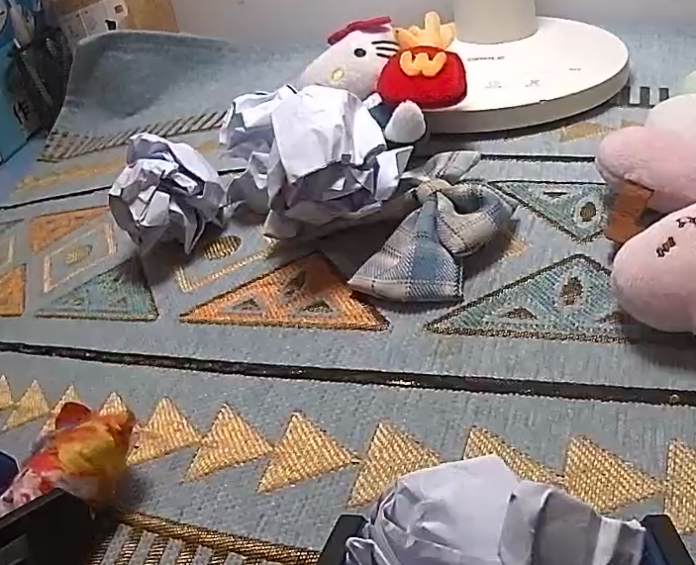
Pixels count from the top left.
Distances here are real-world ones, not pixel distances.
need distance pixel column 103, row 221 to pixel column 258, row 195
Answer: They're about 11.8 centimeters apart.
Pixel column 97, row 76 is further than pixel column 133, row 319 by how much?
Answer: 19.5 centimeters more distance.
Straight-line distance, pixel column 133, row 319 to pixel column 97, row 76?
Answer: The distance is about 28.6 centimeters.
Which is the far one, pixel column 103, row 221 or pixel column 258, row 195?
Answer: Pixel column 103, row 221 is farther.
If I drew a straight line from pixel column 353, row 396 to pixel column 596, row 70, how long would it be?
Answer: I get 21.0 centimeters.
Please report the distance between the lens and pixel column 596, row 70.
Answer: I'd estimate 27.6 centimeters.
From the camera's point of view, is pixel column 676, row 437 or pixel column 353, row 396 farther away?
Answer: That's pixel column 353, row 396.
